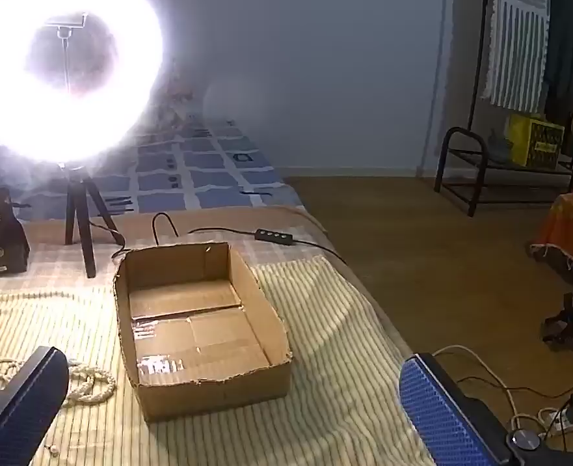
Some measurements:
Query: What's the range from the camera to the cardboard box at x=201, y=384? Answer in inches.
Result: About 13.9 inches.
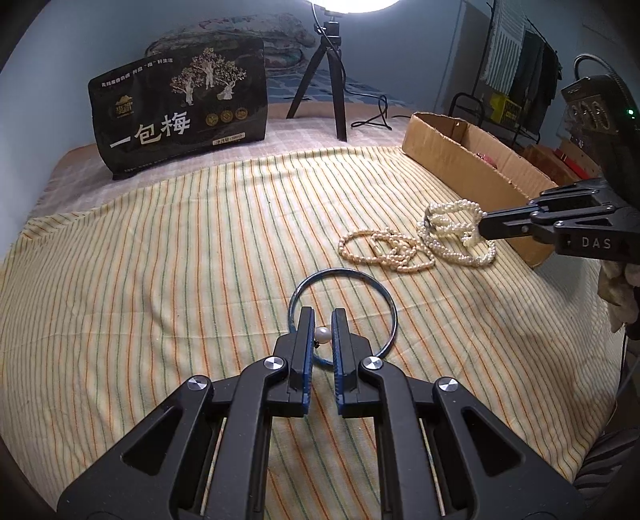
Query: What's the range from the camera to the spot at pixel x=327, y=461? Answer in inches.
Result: About 3.6 inches.
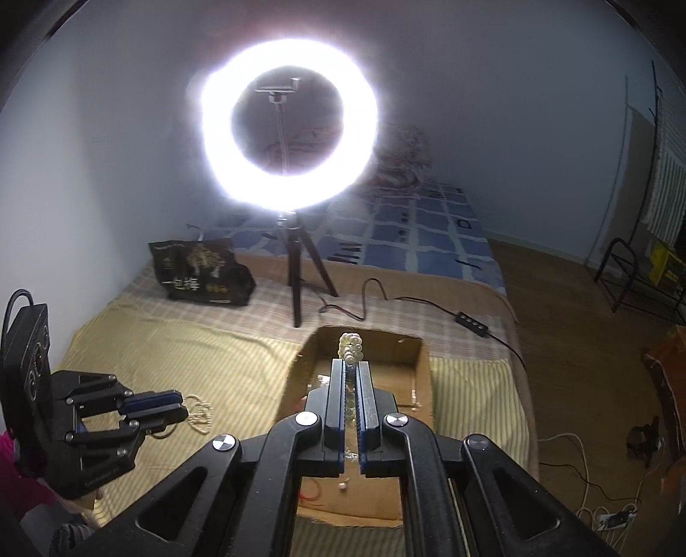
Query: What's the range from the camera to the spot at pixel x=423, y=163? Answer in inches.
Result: About 38.0 inches.
